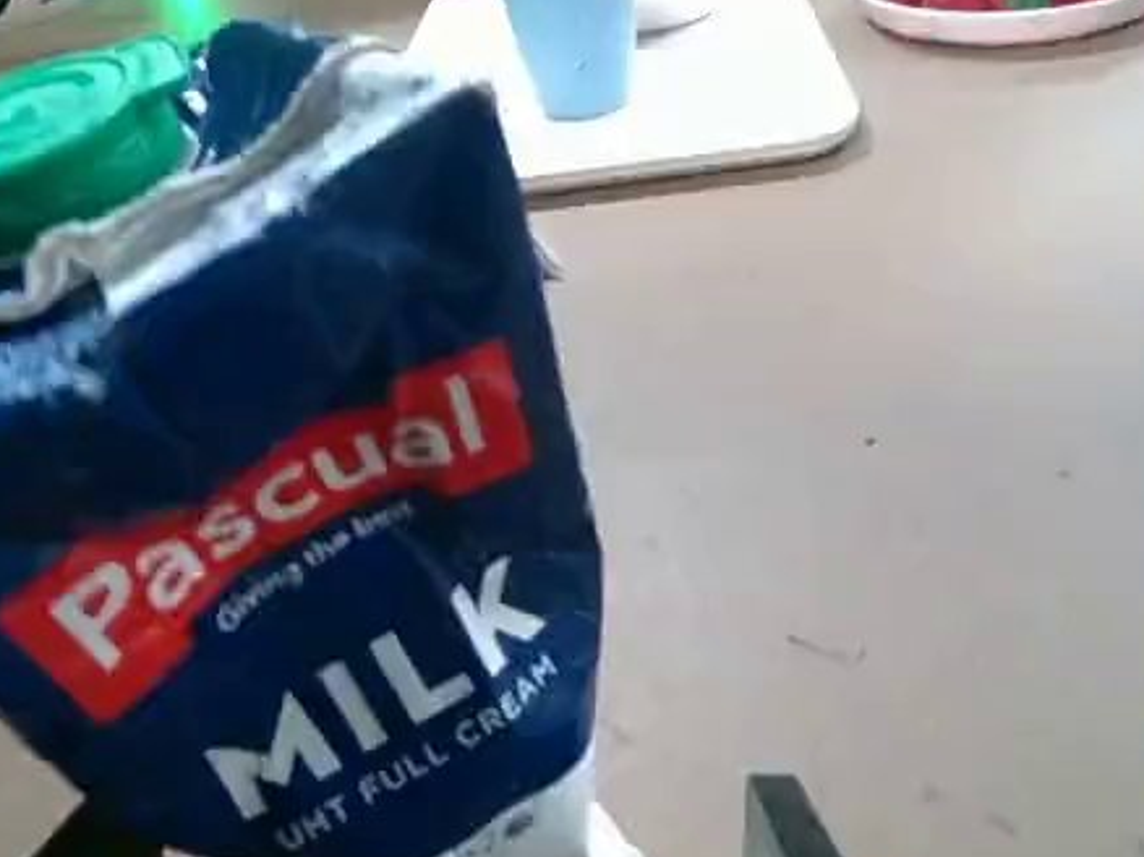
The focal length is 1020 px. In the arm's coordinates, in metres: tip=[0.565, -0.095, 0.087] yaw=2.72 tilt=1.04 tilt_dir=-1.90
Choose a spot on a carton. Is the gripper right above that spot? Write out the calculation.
Carton: at (280, 534)
Spot straight below the gripper: (460, 784)
Offset right in the image ≈ -0.003 m
Offset up in the image ≈ -0.015 m (as if seen from straight overhead; perspective puts the point's pixel above the landing spot)
Image right, in the arm's axes = (cos(yaw), sin(yaw)) = (cos(2.72), sin(2.72)) = (-0.912, 0.409)
Image up, in the arm's axes = (-sin(yaw), cos(yaw)) = (-0.409, -0.912)
Move = offset right × image right + offset up × image up = -0.003 × (-0.912, 0.409) + (-0.015) × (-0.409, -0.912) = (0.009, 0.012) m
Goal = tip + move = (0.565, -0.095) + (0.009, 0.012) = (0.574, -0.083) m
Distance to move = √(0.009² + 0.012²) = 0.015 m
Lined up (within 0.02 m)? 0.015 < 0.02, so yes
